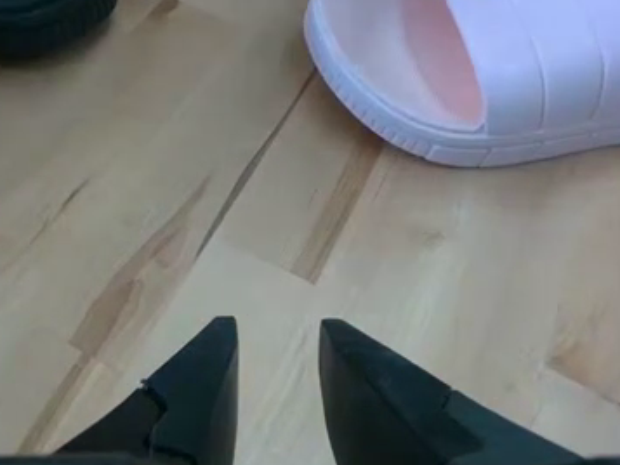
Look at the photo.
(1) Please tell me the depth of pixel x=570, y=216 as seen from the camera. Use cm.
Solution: roughly 27.7 centimetres
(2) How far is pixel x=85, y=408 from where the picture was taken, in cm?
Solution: roughly 18.6 centimetres
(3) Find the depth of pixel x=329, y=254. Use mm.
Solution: roughly 243 millimetres
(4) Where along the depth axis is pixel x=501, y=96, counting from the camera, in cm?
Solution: roughly 24.3 centimetres
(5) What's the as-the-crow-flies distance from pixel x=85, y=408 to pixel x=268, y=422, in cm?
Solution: roughly 6.5 centimetres
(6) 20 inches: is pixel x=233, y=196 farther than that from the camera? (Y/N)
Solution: N
